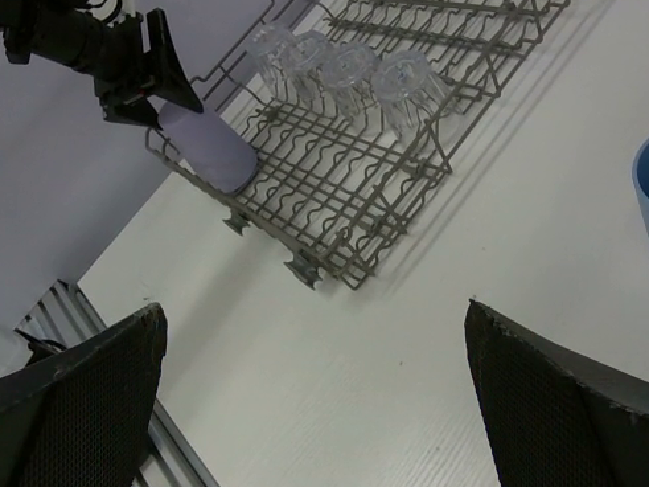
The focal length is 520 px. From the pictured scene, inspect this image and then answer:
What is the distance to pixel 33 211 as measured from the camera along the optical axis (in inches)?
30.93

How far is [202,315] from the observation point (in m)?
0.64

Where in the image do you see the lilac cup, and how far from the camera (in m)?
(206, 146), 0.658 m

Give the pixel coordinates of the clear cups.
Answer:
(336,66)

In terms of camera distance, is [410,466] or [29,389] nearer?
[29,389]

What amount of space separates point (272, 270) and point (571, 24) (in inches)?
17.71

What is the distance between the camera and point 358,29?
0.79 metres

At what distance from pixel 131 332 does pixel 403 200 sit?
1.584 ft

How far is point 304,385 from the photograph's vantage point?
1.710 ft

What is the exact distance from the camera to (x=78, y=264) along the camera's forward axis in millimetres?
864

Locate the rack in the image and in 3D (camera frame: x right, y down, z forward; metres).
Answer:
[428, 179], at (0.116, -0.071, 0.577)

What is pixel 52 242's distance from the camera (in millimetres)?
824

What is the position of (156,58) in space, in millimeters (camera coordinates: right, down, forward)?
(-182, -200, 558)

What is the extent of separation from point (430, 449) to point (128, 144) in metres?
0.67

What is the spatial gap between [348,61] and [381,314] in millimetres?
298

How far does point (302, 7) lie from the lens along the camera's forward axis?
92.0cm

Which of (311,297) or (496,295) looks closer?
(496,295)

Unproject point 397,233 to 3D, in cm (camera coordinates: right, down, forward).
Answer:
(7.8, -1.1, 55.9)

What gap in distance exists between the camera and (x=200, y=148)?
65.6 cm

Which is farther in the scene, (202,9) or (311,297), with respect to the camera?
(202,9)
